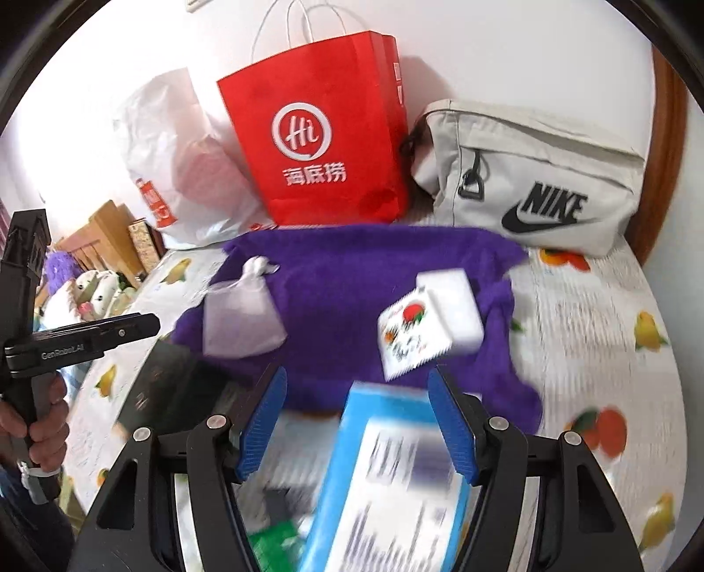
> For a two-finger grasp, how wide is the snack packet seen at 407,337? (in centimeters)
6.2 cm
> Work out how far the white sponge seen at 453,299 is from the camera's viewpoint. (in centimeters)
23.3 cm
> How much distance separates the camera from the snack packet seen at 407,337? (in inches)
9.0 in
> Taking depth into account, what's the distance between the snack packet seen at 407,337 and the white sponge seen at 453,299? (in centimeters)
5.4 cm
